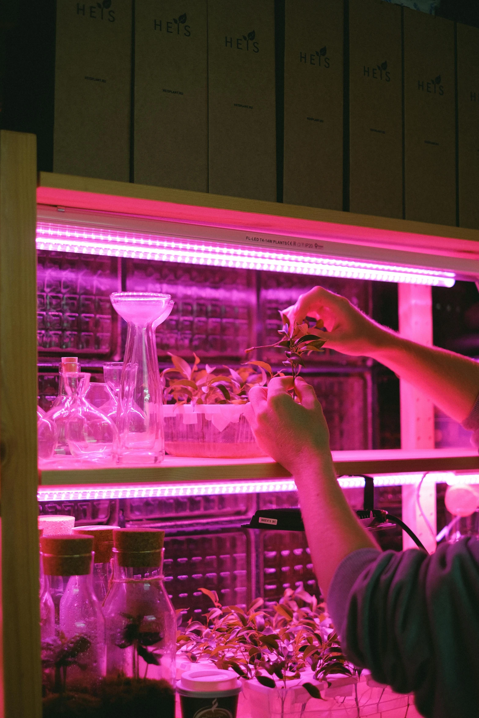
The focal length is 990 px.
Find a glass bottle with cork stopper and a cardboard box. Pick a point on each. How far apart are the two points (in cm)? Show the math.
Glass bottle with cork stopper: at (141, 622), depth ≈ 158.0 cm
Cardboard box: at (429, 120), depth ≈ 180.8 cm
Gap across the image ≈ 99.6 cm
Depth gap = 180.8 - 158.0 = 22.8 cm
Distance = √(gap across the image² + depth gap²) = √(99.6² + 22.8²) = 102.2 cm
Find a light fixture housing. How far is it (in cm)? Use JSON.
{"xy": [229, 253], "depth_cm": 173.0}
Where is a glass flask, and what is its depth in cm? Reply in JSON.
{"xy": [146, 378], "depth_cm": 163.8}
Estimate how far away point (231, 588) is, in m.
2.018
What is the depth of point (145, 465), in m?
1.572
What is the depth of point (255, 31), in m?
1.659
